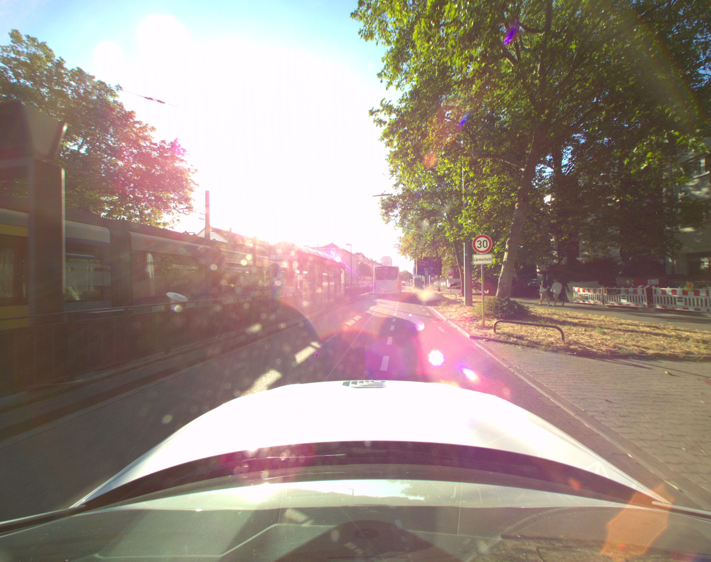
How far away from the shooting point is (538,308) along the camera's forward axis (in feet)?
46.7

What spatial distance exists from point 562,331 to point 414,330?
3.98 m

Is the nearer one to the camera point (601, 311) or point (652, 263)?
point (601, 311)

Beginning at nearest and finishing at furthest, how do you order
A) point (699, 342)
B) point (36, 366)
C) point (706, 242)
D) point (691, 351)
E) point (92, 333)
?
point (36, 366)
point (92, 333)
point (691, 351)
point (699, 342)
point (706, 242)

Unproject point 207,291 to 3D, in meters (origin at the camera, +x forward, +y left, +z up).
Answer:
(9.71, 5.57, -0.42)

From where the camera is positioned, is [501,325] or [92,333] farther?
[501,325]

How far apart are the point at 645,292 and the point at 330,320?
15023 mm

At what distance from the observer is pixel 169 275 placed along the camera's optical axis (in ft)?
26.5

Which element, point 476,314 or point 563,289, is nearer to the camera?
point 476,314

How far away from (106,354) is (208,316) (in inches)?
82.3

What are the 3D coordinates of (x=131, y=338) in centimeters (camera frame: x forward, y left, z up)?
(434, 373, -96)

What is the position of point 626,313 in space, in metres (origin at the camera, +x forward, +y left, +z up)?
(11.84, -11.81, -1.49)

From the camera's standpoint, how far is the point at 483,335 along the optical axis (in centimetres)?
713

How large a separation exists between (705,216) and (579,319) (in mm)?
15043

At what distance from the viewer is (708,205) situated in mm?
15663

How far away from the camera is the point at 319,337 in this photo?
23.9 feet

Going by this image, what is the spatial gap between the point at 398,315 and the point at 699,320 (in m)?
10.7

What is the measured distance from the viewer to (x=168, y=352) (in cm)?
493

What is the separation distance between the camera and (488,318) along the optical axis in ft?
32.3

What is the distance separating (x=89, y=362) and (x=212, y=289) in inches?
251

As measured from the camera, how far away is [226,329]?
664 centimetres

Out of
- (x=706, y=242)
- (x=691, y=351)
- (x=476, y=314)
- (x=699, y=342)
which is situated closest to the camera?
(x=691, y=351)

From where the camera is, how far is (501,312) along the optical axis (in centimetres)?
1001
